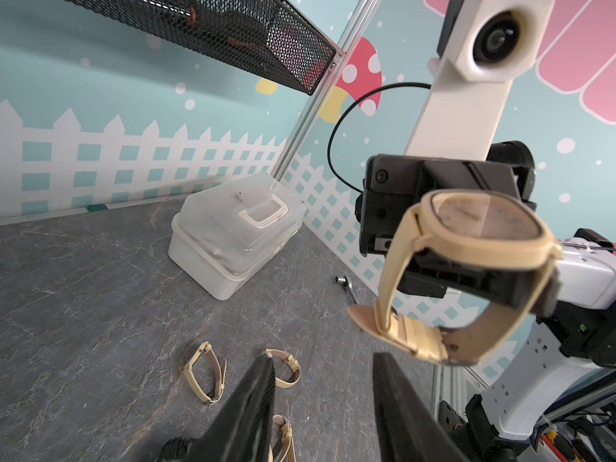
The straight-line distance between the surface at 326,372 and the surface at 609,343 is 0.391 meters.
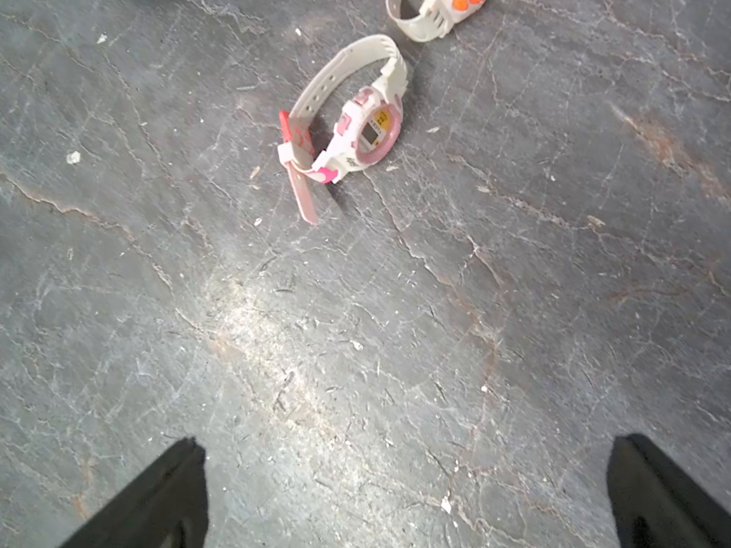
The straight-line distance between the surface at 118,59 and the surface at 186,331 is 0.134 meters.
